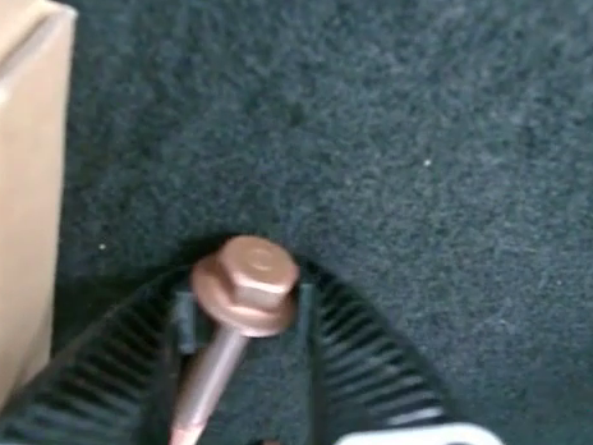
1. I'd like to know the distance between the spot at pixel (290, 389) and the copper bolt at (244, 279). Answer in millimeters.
52mm
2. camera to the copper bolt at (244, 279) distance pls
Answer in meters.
0.10m
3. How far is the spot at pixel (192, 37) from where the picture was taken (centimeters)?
10cm
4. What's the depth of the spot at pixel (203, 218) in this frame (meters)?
0.12m
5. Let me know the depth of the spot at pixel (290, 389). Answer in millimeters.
145mm
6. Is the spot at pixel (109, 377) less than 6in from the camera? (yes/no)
yes
